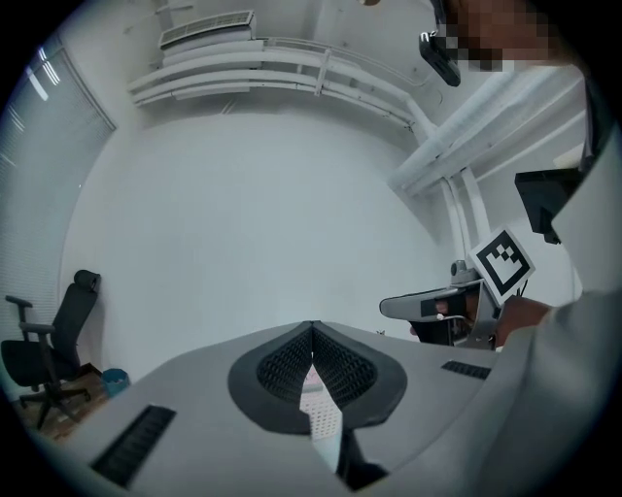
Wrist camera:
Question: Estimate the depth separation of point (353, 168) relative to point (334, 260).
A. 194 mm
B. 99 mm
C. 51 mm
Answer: A

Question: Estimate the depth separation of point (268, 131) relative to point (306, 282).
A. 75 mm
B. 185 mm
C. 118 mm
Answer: B

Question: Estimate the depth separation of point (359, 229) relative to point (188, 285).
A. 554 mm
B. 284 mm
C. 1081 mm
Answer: B

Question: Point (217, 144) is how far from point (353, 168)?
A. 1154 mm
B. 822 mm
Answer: A

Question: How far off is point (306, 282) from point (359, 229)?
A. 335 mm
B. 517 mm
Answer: B

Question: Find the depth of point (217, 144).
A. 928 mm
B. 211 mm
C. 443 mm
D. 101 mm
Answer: A

